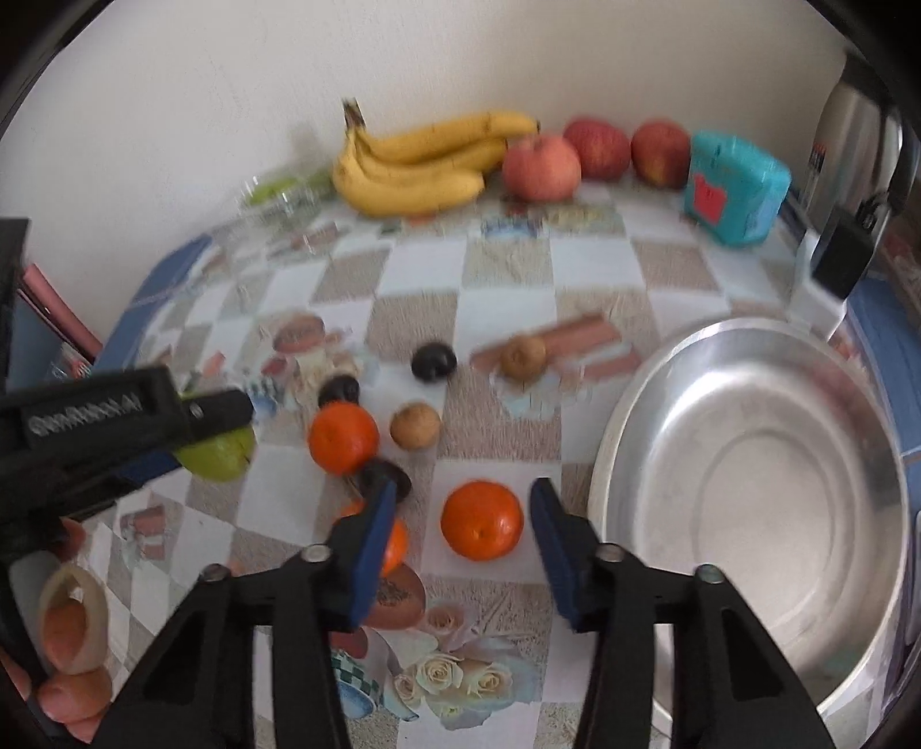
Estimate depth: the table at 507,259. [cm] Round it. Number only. 25
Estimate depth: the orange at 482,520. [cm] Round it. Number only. 14
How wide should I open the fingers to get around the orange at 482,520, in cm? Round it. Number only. 4
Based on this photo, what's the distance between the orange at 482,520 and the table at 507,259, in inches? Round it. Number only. 8
